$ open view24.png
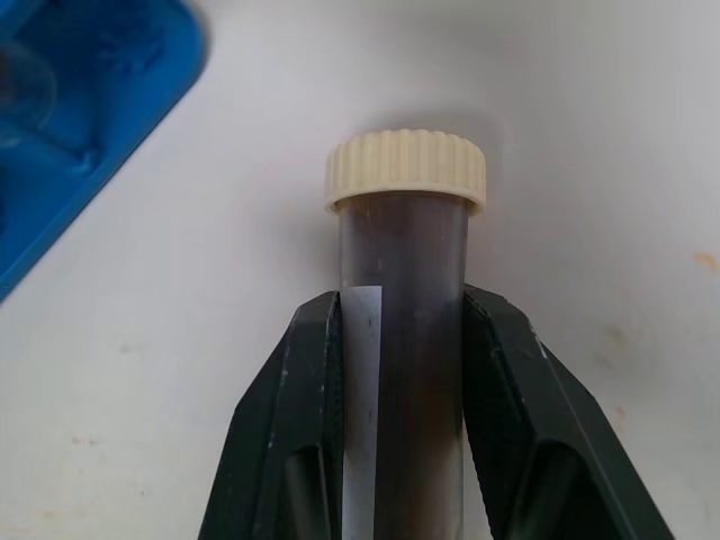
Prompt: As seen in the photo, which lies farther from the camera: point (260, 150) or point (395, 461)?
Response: Point (260, 150)

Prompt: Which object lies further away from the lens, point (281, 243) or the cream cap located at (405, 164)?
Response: Point (281, 243)

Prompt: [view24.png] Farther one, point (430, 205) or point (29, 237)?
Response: Point (29, 237)

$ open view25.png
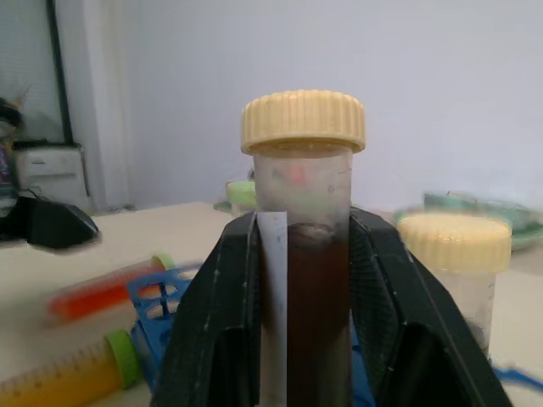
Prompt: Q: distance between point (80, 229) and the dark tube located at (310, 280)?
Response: Approx. 14.3 cm

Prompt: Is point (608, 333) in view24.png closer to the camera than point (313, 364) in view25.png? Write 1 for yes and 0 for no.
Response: 0

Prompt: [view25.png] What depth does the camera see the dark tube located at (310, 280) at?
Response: Approx. 7.8 cm

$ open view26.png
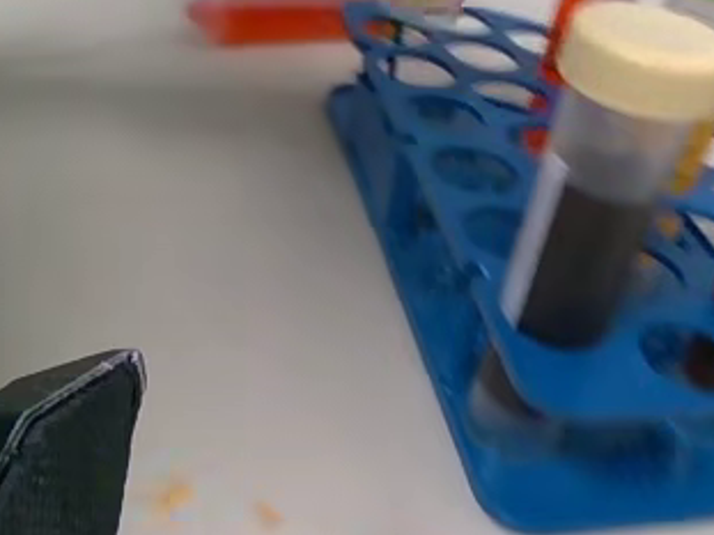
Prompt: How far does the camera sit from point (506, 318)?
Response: Approx. 21.6 cm

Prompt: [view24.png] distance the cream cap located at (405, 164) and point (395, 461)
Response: Approx. 5.3 cm

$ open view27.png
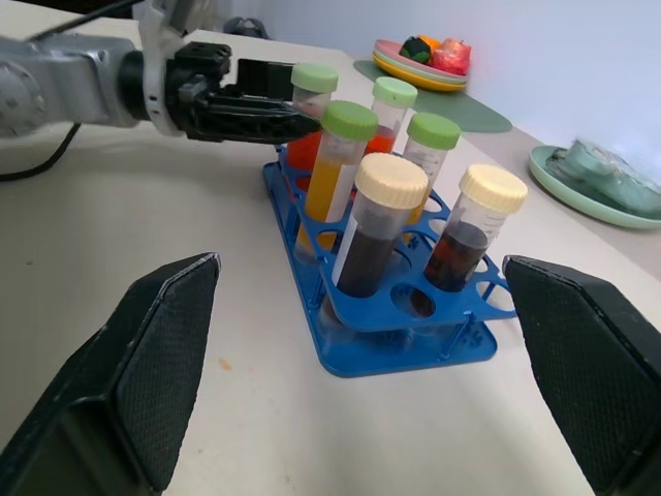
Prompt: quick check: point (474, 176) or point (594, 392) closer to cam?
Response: Point (594, 392)

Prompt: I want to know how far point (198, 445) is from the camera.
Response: Approx. 18.5 cm

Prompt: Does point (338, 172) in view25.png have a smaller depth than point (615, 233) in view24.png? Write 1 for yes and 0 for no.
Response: 1

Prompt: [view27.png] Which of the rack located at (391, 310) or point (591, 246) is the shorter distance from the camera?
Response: The rack located at (391, 310)

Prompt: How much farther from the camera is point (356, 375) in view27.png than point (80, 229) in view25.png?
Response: 6.1 cm

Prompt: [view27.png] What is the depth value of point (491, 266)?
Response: Approx. 29.0 cm

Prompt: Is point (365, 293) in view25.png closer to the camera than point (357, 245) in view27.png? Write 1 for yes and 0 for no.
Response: 1

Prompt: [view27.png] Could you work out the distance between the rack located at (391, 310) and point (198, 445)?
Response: Approx. 11.6 cm

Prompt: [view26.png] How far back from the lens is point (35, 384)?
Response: Approx. 8.2 cm

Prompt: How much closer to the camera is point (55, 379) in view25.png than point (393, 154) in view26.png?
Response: 11.4 cm

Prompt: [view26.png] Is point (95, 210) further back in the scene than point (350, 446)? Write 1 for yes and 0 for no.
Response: 1

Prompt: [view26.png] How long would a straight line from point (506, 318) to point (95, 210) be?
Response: Approx. 15.4 cm

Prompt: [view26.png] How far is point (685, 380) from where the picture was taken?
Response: Approx. 22.4 cm

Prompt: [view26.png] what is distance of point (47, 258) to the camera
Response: Approx. 28.0 cm

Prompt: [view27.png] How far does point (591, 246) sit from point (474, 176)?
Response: Approx. 31.1 cm

